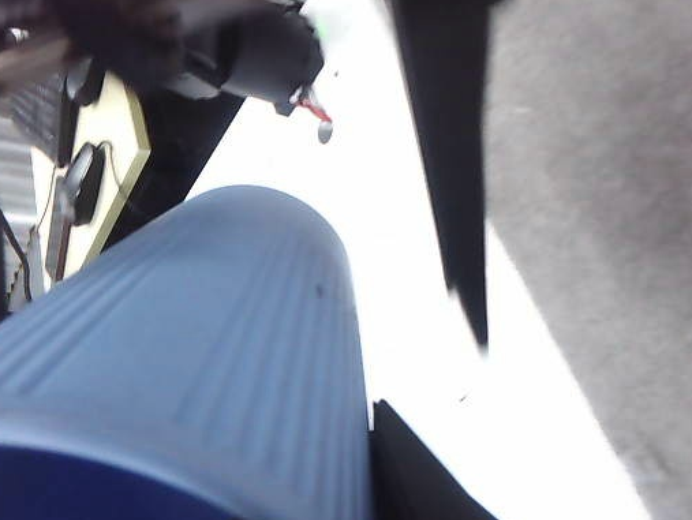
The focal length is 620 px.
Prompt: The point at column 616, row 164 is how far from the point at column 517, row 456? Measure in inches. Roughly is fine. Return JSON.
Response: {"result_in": 5}

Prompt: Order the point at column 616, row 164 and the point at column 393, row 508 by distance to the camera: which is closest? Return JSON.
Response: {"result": "point at column 393, row 508"}

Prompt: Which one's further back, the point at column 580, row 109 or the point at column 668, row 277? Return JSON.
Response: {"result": "point at column 580, row 109"}

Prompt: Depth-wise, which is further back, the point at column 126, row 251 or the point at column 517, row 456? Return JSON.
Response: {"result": "point at column 517, row 456"}

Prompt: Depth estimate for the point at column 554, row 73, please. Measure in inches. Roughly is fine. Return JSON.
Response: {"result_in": 11}

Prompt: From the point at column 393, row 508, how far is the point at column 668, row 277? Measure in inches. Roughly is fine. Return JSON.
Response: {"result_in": 7}

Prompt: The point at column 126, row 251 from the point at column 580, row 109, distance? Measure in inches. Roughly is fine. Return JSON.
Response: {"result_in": 8}

